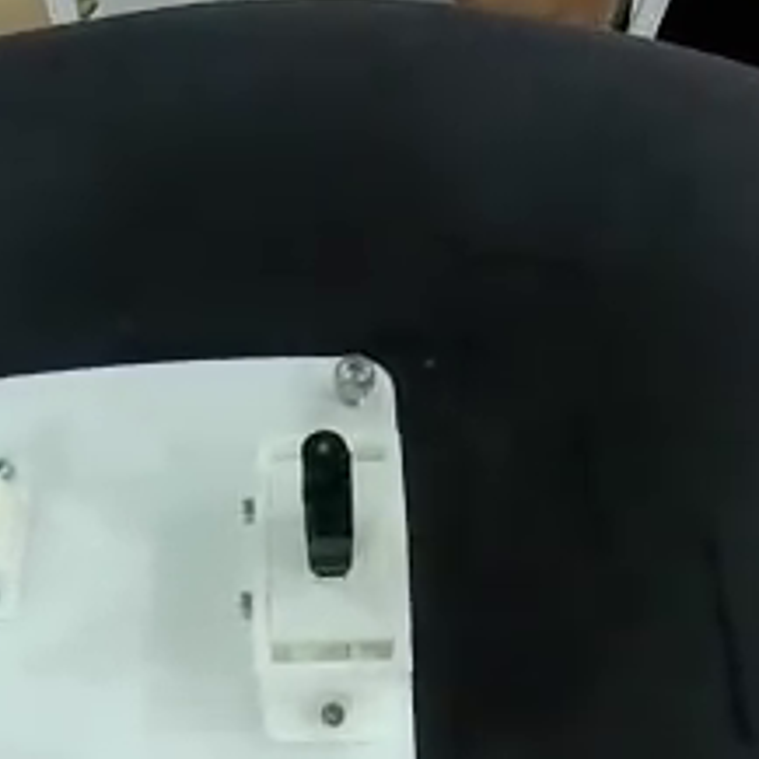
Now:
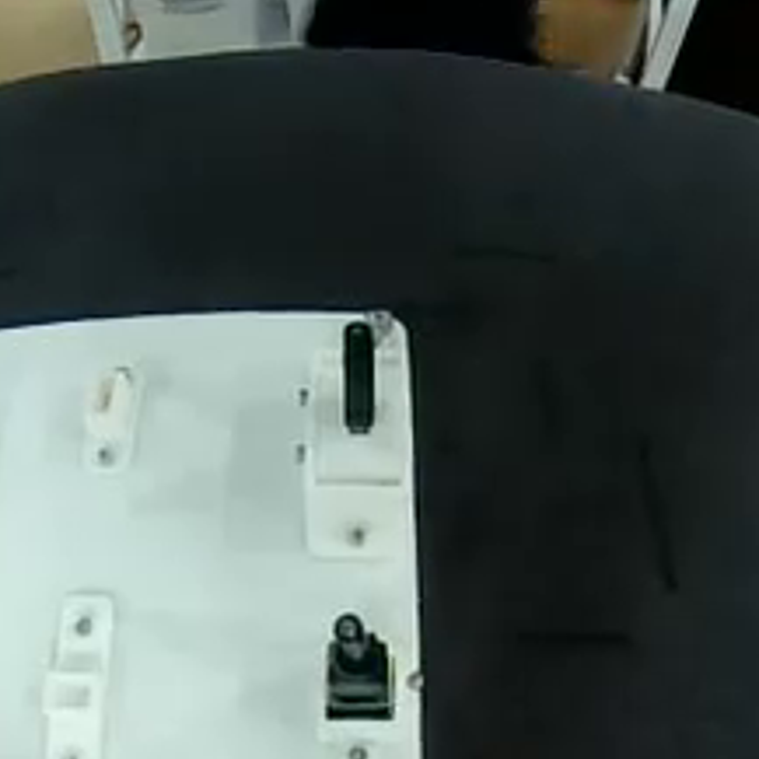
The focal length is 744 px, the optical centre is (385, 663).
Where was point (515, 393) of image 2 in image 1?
[538, 468]
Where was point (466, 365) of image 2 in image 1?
[471, 429]
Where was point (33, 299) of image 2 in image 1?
out of view
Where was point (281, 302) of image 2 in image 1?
[228, 346]
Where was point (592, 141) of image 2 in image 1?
[609, 116]
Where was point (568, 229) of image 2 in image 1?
[590, 229]
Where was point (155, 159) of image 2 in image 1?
[62, 155]
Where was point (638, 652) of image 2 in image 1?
out of view
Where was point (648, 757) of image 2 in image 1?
out of view
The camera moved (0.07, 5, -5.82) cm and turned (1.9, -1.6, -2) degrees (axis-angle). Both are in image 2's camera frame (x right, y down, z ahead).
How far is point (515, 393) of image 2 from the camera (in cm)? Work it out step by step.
In image 1: (538, 468)
Lens distortion: too large to triangulate
Depth ~ 23.8 cm
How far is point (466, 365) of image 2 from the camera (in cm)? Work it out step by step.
In image 1: (471, 429)
Lens distortion: too large to triangulate
Depth ~ 24.0 cm
